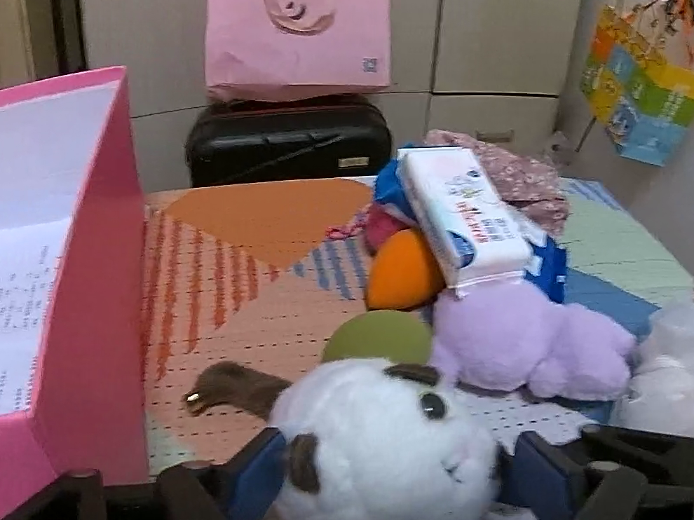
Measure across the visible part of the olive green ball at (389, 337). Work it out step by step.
Physical span ≈ 4.1 cm
Edge pixels: (330, 336), (431, 338)
Span in the image = sqrt((431 - 330)^2 + (338 - 336)^2) = 101 px
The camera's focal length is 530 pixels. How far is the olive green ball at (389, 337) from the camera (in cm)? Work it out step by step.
Depth = focal length * physical span / span in the image = 530 * 4.1 / 101 = 21.5 cm
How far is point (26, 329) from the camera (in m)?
0.24
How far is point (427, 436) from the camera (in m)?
0.14
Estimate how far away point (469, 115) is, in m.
1.10
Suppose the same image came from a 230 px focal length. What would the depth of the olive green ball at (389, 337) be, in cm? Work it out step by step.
Depth = focal length * physical span / span in the image = 230 * 4.1 / 101 = 9.3 cm
